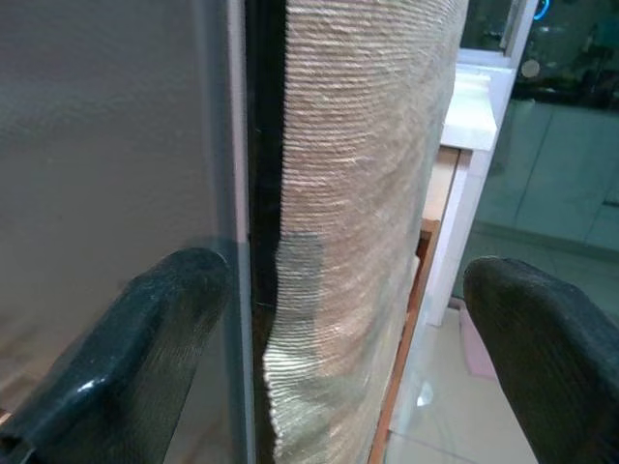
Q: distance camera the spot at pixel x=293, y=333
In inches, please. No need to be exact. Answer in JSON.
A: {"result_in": 5}
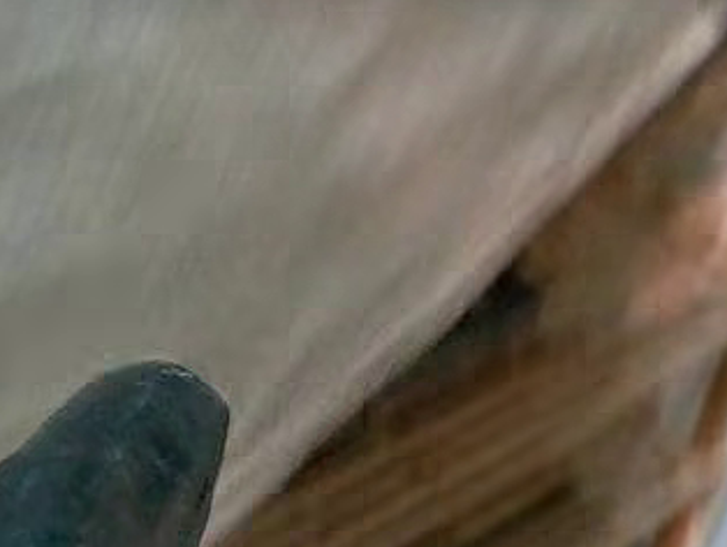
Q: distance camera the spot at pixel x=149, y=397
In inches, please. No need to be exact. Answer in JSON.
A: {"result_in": 4}
